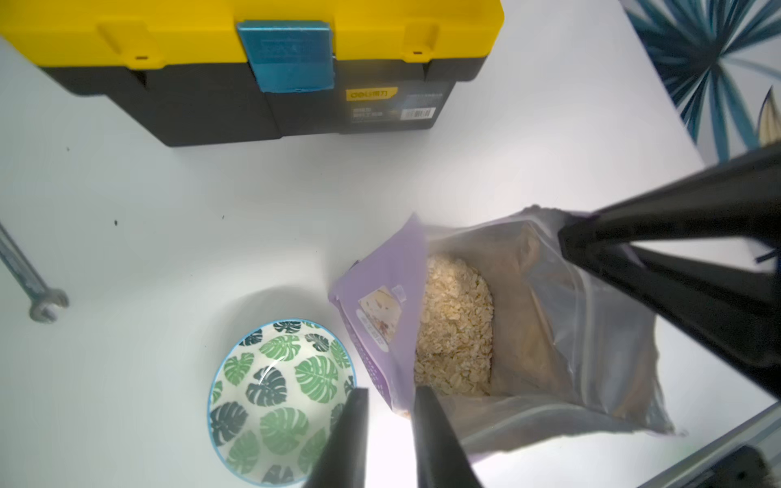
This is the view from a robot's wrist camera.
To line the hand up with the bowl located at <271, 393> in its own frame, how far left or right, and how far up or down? left 118 millimeters / down 160 millimeters
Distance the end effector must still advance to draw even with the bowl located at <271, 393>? 117 millimeters
